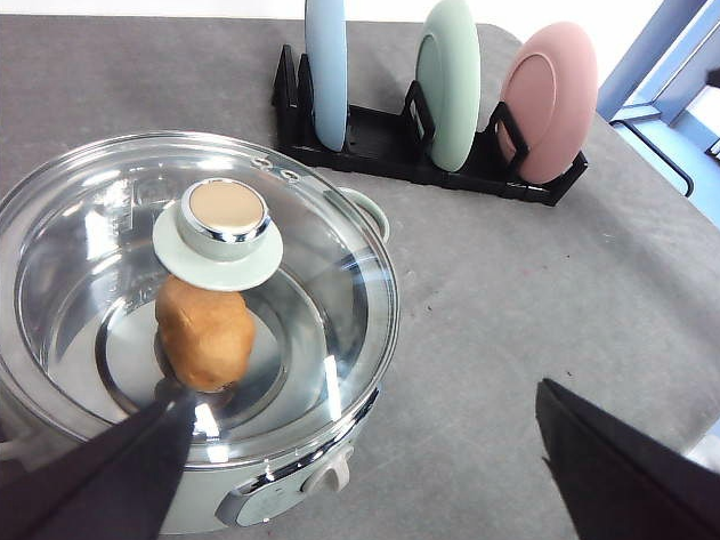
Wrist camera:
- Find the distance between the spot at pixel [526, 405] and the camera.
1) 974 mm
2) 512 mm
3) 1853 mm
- 2
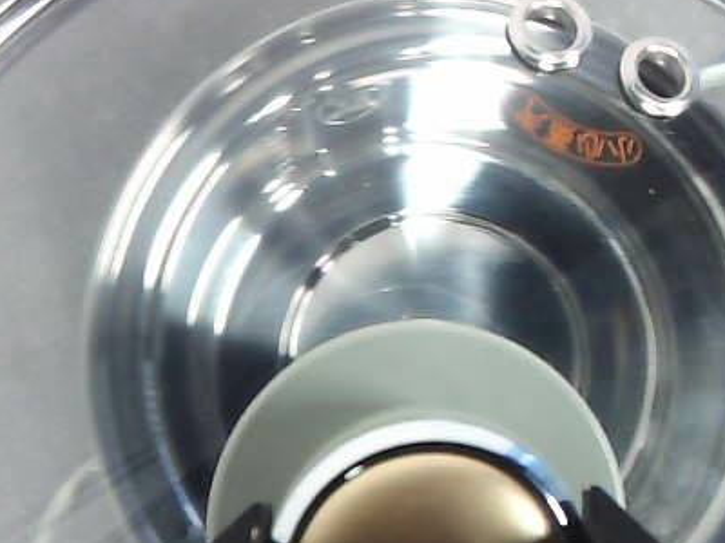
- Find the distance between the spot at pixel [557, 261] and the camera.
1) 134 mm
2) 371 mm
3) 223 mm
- 2
